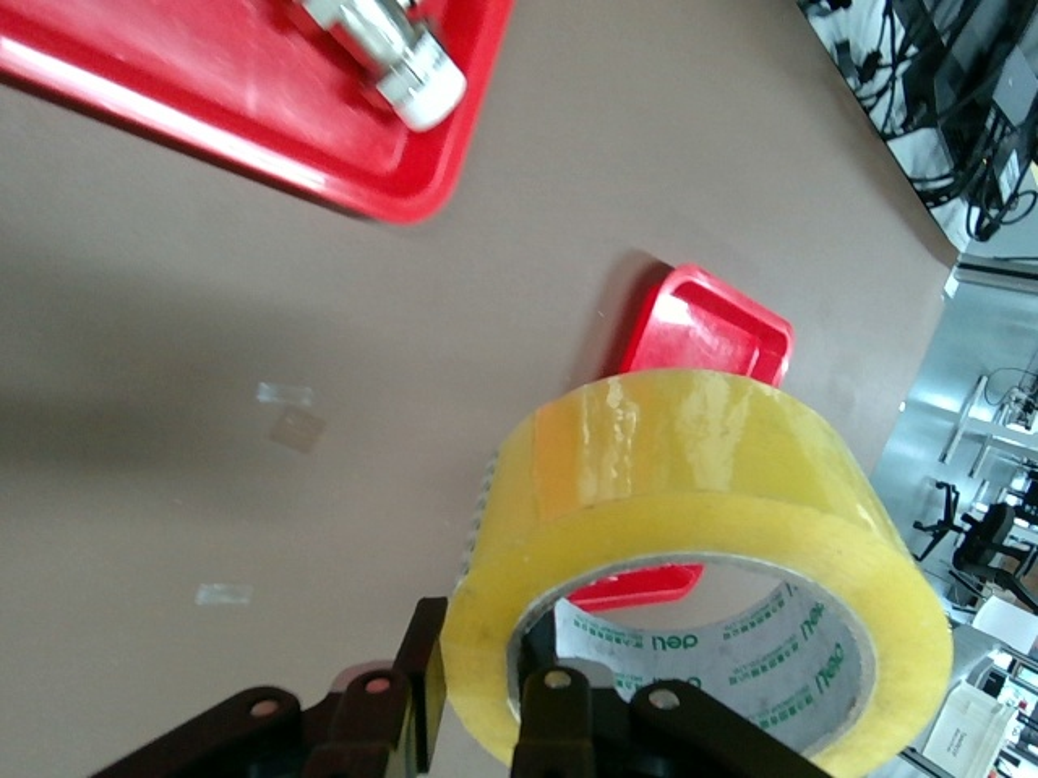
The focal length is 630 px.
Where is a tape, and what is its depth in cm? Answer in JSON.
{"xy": [657, 465], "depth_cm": 11.7}
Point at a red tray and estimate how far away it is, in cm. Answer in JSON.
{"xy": [218, 80], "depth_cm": 30.1}
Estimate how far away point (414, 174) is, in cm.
37.0
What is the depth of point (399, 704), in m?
0.112
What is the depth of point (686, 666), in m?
0.184
